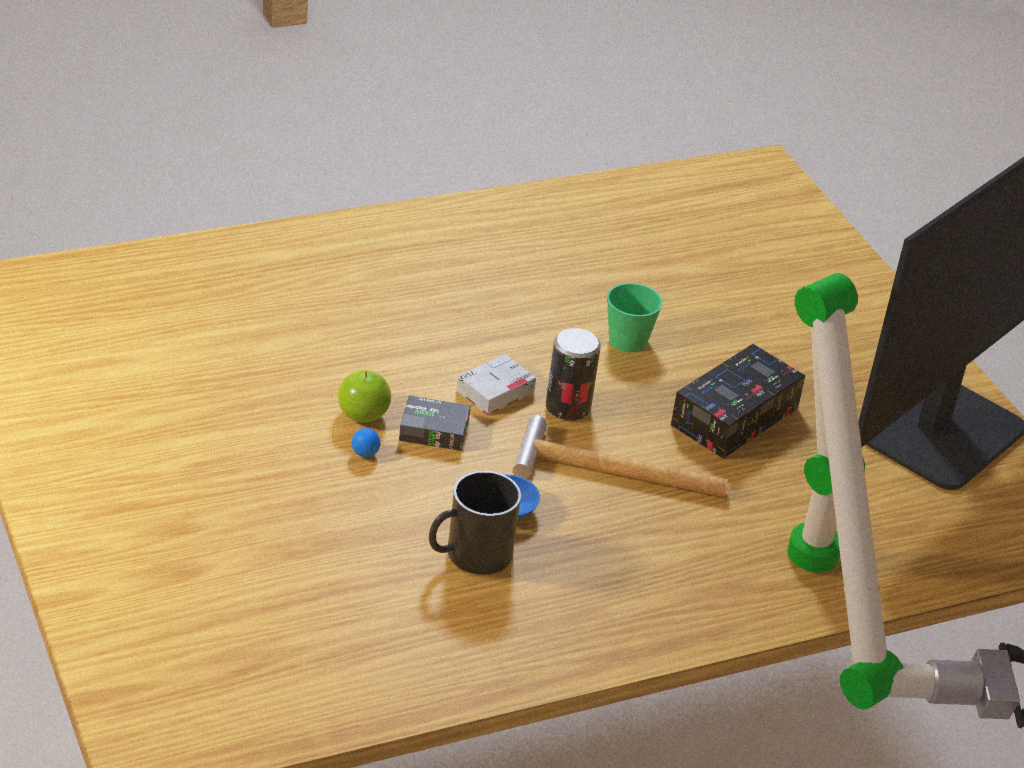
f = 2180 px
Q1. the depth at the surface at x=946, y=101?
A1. 18.7 ft or so.

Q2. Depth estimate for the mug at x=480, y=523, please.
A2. Approximately 9.1 ft.

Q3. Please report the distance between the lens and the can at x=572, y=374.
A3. The can at x=572, y=374 sits about 10.0 ft away.

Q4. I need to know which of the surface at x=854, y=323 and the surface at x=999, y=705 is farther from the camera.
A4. That would be the surface at x=854, y=323.

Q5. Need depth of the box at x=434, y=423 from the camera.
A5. Estimated at 9.9 ft.

